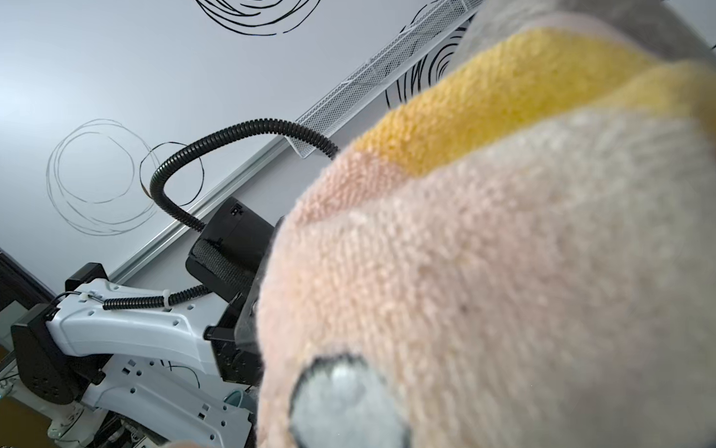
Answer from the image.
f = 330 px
[request] Compute the norm of the vector from the surface at 447,354 to the surface at 347,94.
[reply] 62.6 cm
[request] Which object has the greater depth, the surface at 518,95 or the surface at 347,94?
[reply] the surface at 347,94
[request] distance from camera to the surface at 127,340?
[reply] 30.9 cm
